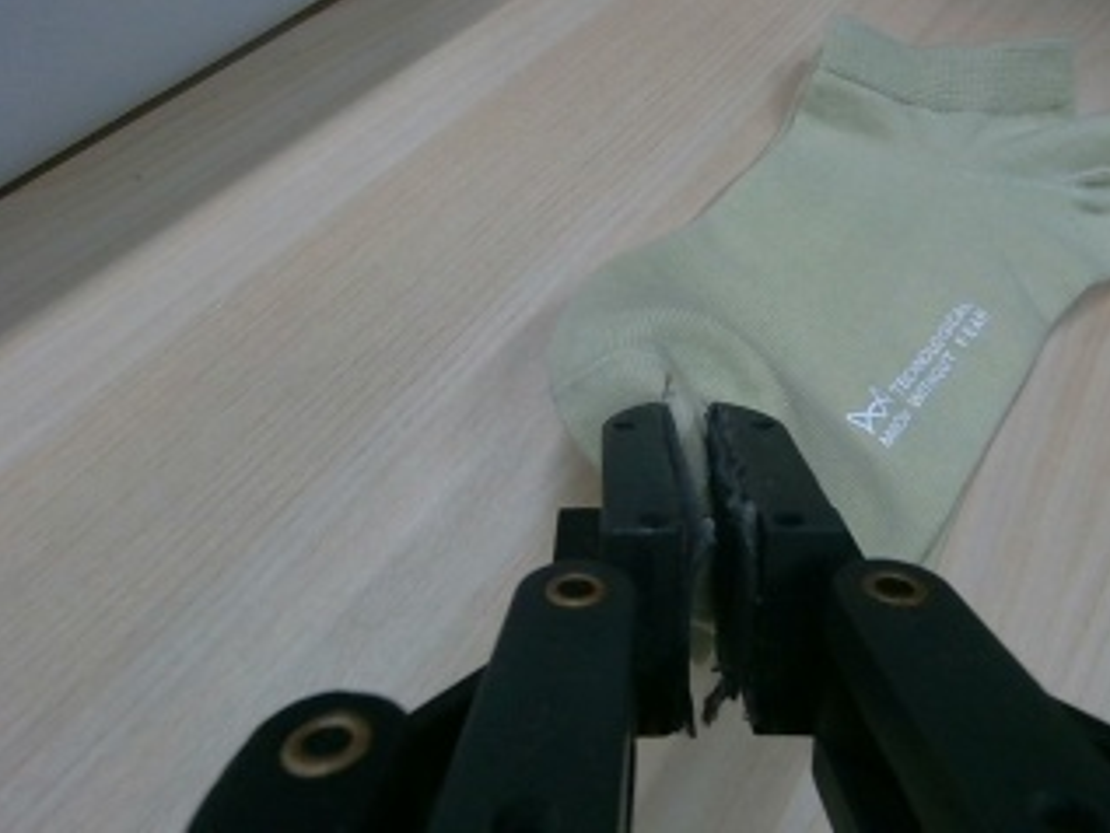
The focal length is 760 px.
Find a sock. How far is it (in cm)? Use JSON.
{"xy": [845, 306], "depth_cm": 16.6}
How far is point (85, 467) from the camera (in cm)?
13.5
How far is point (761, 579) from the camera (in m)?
0.07
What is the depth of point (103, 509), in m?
0.13
